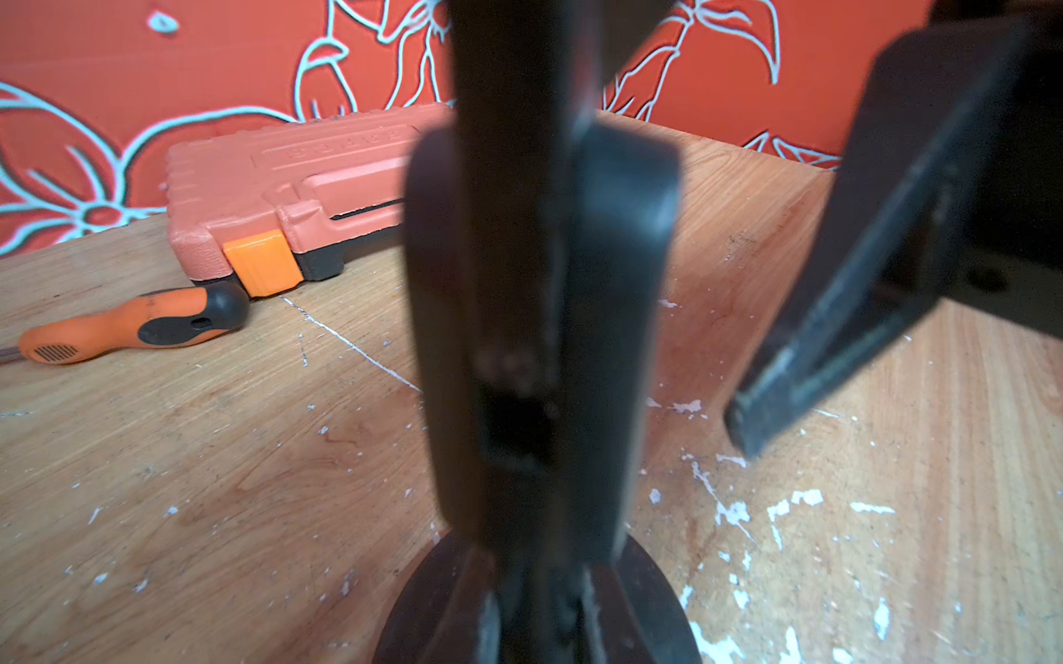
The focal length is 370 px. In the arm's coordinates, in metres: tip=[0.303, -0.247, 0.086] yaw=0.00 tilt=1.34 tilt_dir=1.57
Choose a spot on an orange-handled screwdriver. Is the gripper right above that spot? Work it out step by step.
Orange-handled screwdriver: at (168, 319)
Where the gripper would land: (537, 619)
Gap right in the picture ≈ -0.218 m
Gap up in the picture ≈ 0.130 m
Picture right, in the arm's axes = (cos(yaw), sin(yaw)) = (cos(0.00), sin(0.00)) = (1.000, 0.000)
Picture up, in the arm's axes = (-sin(yaw), cos(yaw)) = (0.000, 1.000)
Move = gap right · picture right + gap up · picture up = -0.218 · (1.000, 0.000) + 0.130 · (0.000, 1.000) = (-0.218, 0.130) m
New position = tip + move = (0.303, -0.247) + (-0.218, 0.130) = (0.085, -0.117) m
Distance to move = √((-0.218)² + 0.130²) = 0.254 m
Lined up (within 0.02 m)? 0.254 ≥ 0.02, so no
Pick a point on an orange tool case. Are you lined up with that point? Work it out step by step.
Orange tool case: at (278, 195)
Where the gripper would land: (537, 619)
Gap right in the picture ≈ -0.184 m
Gap up in the picture ≈ 0.218 m
Picture right, in the arm's axes = (cos(yaw), sin(yaw)) = (cos(0.00), sin(0.00)) = (1.000, 0.000)
Picture up, in the arm's axes = (-sin(yaw), cos(yaw)) = (0.000, 1.000)
Move = gap right · picture right + gap up · picture up = -0.184 · (1.000, 0.000) + 0.218 · (0.000, 1.000) = (-0.184, 0.218) m
New position = tip + move = (0.303, -0.247) + (-0.184, 0.218) = (0.119, -0.029) m
Distance to move = √((-0.184)² + 0.218²) = 0.285 m
Lined up (within 0.02 m)? 0.285 ≥ 0.02, so no
